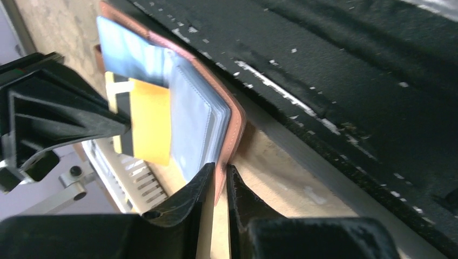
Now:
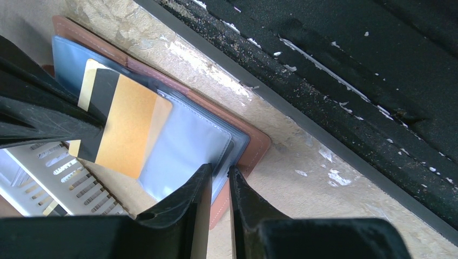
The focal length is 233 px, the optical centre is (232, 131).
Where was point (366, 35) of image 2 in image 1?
[294, 51]
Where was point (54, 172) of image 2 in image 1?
[126, 169]
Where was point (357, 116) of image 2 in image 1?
[308, 130]
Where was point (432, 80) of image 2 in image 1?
[363, 91]
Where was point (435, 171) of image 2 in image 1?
[399, 196]
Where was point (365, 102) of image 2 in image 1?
[310, 116]
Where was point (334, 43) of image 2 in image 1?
[272, 61]
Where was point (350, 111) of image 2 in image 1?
[302, 125]
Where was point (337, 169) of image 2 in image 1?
[310, 185]
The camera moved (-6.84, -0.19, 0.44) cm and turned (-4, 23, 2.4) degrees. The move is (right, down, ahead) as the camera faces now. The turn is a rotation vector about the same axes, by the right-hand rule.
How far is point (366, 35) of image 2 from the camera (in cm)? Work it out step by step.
Same point in image 1: (294, 51)
Lens distortion: small
With the camera's turn undone = (294, 51) rotated by (4, -23, -2.4) degrees = (195, 34)
Disparity in x = 195 - 366 = -171 px
Pixels from centre = 195 - 232 = -37 px
Depth = (focal length * move right - pixels from centre * move ahead) / disparity = (233 * (-6.84) - (-37) * 0.44) / (-171) = (-1593.72 - (-16.28)) / (-171) = -1577.44 / (-171) = 9.2 cm
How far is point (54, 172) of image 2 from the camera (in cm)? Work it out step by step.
Same point in image 1: (126, 169)
Lens distortion: small
With the camera's turn undone = (126, 169) rotated by (4, -23, -2.4) degrees = (-17, 171)
Disparity in x = -17 - 54 = -71 px
Pixels from centre = -17 - 232 = -249 px
Depth = (focal length * move right - pixels from centre * move ahead) / disparity = (233 * (-6.84) - (-249) * 0.44) / (-71) = (-1593.72 - (-109.56)) / (-71) = -1484.16 / (-71) = 20.9 cm
